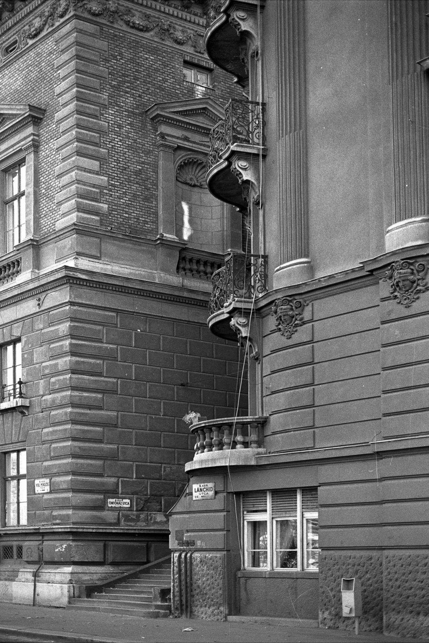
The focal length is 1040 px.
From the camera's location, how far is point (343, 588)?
1898cm

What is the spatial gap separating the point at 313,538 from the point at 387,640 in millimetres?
3822

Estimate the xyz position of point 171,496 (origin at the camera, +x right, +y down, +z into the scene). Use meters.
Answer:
(-1.25, 5.09, 30.14)

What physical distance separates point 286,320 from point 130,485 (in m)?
9.31

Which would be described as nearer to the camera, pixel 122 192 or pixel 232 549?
pixel 232 549

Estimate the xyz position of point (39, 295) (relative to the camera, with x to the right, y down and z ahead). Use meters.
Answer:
(-5.06, -0.75, 29.92)

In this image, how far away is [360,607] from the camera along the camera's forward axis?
18.6m

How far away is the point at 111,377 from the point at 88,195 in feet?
17.3

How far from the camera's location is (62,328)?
1137 inches

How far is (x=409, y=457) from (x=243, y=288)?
6.37 meters

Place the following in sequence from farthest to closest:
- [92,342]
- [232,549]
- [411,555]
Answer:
1. [92,342]
2. [232,549]
3. [411,555]

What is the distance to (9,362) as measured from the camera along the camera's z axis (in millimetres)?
31438

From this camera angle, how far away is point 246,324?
23.3 metres

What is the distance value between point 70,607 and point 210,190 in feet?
36.8

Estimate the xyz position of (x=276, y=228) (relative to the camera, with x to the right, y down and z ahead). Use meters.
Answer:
(1.39, -2.09, 23.23)

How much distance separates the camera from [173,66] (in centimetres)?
3284

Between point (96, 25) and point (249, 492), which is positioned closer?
point (249, 492)

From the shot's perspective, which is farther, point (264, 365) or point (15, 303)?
point (15, 303)

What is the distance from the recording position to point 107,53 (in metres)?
31.0

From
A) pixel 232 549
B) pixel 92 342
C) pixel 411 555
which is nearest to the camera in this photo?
pixel 411 555

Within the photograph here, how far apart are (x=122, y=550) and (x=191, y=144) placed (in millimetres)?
12644

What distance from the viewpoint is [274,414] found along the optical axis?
22453 millimetres

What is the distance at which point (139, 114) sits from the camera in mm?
31500
